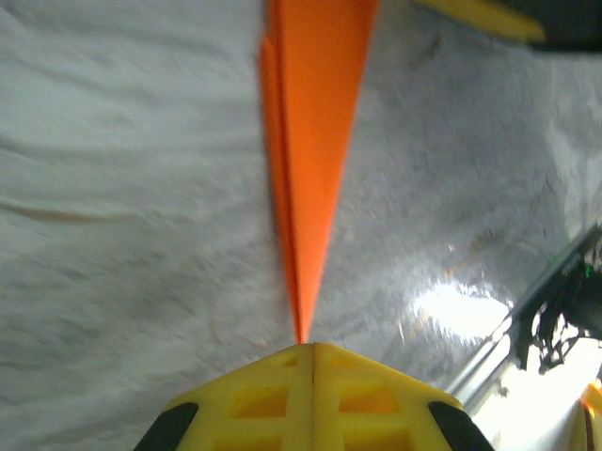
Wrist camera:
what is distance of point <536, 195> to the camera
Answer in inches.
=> 10.4
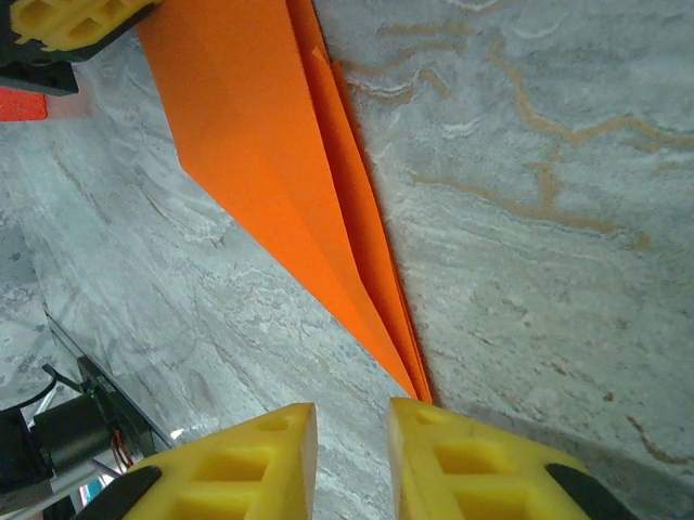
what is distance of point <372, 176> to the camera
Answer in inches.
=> 4.1
